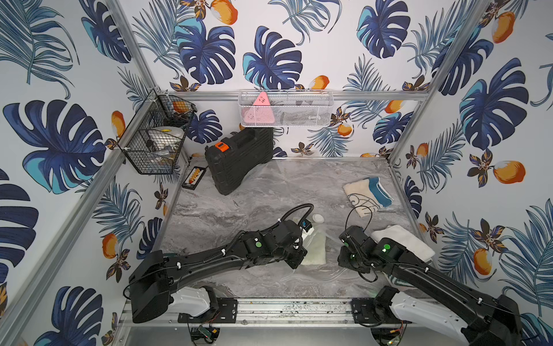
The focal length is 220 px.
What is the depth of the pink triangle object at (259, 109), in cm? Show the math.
Edge pixels: (259, 94), (259, 124)
Actual size ~ 11.9 cm
Apparent size = 124 - 94 = 30 px
Distance = focal length * actual size / apparent size = 220 * 11.9 / 30 = 87.3 cm
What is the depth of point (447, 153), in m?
0.856
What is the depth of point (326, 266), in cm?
86.3
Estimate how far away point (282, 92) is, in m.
0.944
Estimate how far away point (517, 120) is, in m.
0.601
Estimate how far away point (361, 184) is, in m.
1.068
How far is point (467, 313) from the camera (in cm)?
43.3
